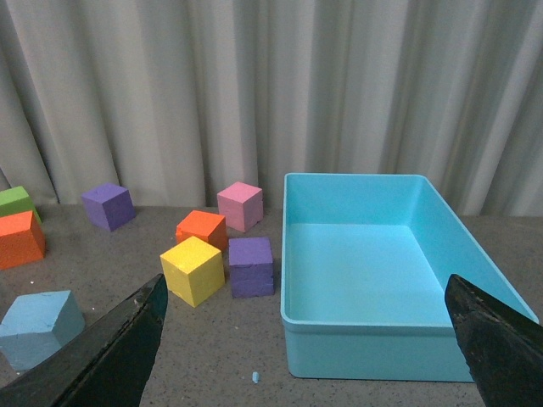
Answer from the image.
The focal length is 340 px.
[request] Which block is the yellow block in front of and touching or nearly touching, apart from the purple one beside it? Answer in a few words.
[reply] The orange block behind it
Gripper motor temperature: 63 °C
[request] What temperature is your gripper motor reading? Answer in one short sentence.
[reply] My gripper motor is reading 63 °C.
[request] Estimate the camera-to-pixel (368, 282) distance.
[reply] 49.4 centimetres
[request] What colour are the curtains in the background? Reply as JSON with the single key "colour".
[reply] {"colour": "grey"}
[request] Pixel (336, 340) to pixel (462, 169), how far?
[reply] 51.2 centimetres
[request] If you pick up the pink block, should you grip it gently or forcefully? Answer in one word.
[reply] Gently
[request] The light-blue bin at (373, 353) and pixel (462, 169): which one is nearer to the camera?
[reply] the light-blue bin at (373, 353)
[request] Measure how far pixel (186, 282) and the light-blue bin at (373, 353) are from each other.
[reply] 23.8 centimetres
